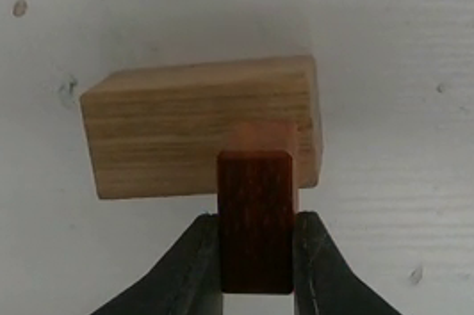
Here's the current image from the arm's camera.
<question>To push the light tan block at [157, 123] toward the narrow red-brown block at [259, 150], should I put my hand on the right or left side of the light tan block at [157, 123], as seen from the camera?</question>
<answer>left</answer>
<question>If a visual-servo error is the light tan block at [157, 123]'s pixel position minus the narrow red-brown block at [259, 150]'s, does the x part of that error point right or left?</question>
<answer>left</answer>
